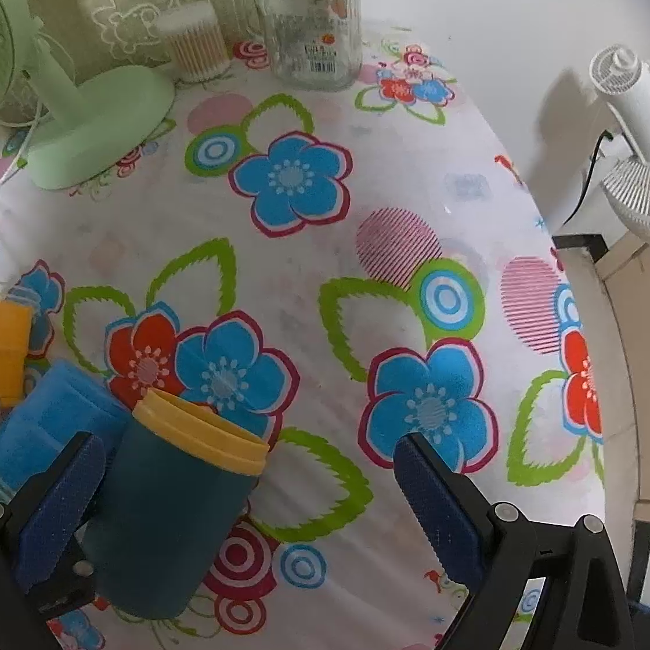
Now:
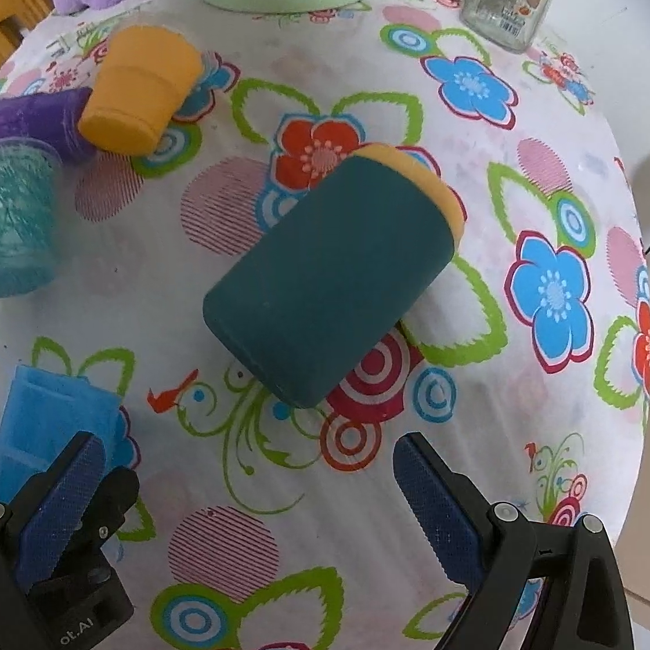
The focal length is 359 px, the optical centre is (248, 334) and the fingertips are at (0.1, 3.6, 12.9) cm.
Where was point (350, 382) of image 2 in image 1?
[223, 573]
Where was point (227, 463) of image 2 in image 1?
[159, 638]
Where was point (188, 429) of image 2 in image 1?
[124, 620]
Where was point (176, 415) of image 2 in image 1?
[113, 611]
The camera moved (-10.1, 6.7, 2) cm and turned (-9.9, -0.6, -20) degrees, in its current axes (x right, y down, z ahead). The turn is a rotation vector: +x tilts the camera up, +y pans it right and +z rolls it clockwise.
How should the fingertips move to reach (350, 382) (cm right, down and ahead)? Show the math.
Same point in image 1: (223, 573)
Lens distortion: too large to triangulate
Depth ≈ 16.6 cm
Right of the camera ≈ 4.9 cm
Down from the camera ≈ 2.3 cm
From the fingertips = (right, down, depth) - fingertips = (4.9, 2.3, 16.6) - (0.1, 3.6, 12.9) = (4.8, -1.3, 3.7) cm
If I closed now, would that point be between the fingertips? no
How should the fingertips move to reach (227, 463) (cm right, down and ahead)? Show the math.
Same point in image 1: (159, 638)
Lens distortion: too large to triangulate
Depth ≈ 16.8 cm
Right of the camera ≈ -1.0 cm
Down from the camera ≈ 6.3 cm
From the fingertips = (right, down, depth) - fingertips = (-1.0, 6.3, 16.8) - (0.1, 3.6, 12.9) = (-1.1, 2.7, 3.9) cm
If I closed now, would that point be between the fingertips? no
